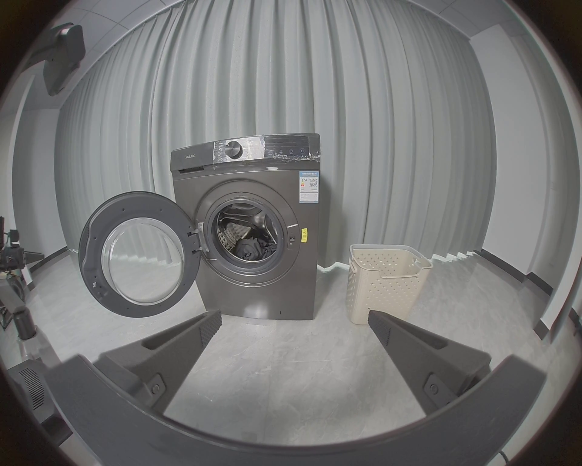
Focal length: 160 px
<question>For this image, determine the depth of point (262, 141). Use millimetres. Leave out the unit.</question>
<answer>488</answer>
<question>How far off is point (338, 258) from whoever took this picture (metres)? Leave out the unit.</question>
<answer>1.267</answer>
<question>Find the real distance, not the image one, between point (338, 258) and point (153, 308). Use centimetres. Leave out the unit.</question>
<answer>123.3</answer>
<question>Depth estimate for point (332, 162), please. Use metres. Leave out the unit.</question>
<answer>0.986</answer>
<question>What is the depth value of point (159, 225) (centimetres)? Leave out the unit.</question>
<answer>45.3</answer>
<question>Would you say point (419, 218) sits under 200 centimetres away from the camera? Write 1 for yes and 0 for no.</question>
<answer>1</answer>
